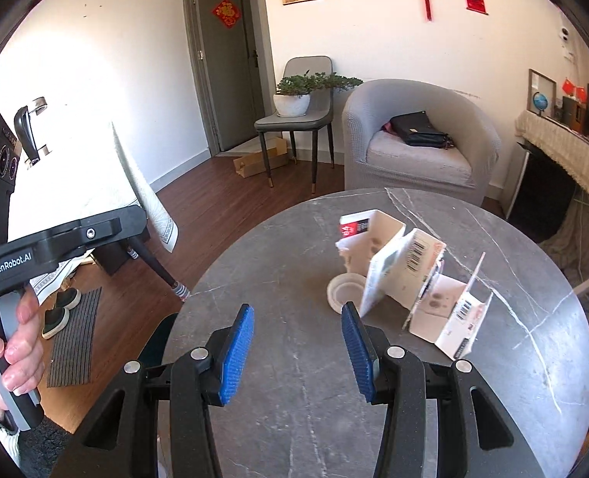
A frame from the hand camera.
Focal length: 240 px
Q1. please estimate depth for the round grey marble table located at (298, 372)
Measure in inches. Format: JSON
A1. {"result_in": 6.0}

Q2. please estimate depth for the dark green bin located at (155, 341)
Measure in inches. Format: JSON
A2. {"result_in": 17.2}

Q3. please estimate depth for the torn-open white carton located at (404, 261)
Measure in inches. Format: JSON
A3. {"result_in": 6.5}

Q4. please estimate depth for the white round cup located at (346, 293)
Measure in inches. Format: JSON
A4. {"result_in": 7.9}

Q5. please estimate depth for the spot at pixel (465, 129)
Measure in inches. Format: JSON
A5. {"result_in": 32.0}

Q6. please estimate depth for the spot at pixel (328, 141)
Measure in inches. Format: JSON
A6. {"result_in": 63.7}

